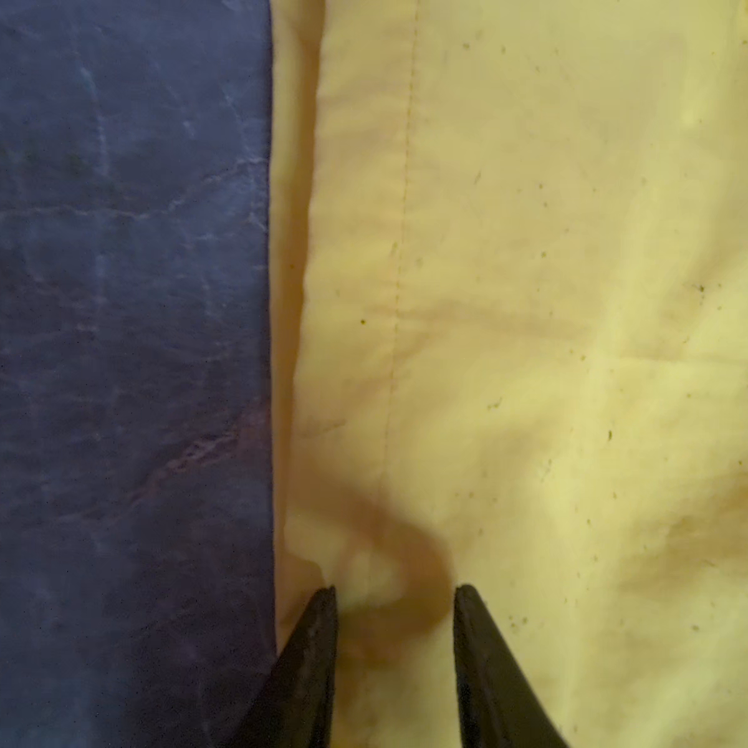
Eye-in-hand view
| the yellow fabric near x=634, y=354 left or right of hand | Right |
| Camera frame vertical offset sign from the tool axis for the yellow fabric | Up |
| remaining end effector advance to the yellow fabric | 40 millimeters |
